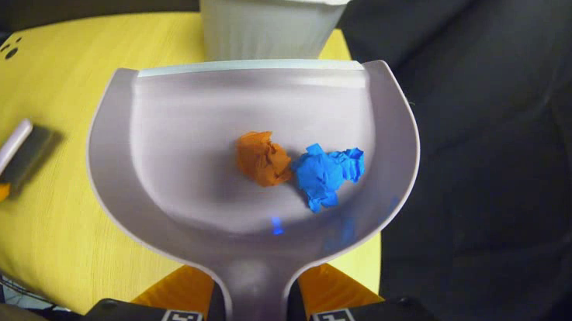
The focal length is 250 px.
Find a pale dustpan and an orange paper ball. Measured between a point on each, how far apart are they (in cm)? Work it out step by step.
Pale dustpan: at (192, 167), depth ≈ 16.0 cm
Orange paper ball: at (261, 157), depth ≈ 15.7 cm
Difference in the image plane ≈ 4.7 cm
Depth difference = 16.0 − 15.7 = 0.3 cm
Total distance = √(difference in the image plane² + depth difference²) = √(4.7² + 0.3²) = 4.7 cm
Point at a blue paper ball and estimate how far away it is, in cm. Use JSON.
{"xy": [326, 174], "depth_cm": 14.5}
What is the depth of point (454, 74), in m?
0.30
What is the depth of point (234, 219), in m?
0.15
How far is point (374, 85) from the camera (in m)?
0.16
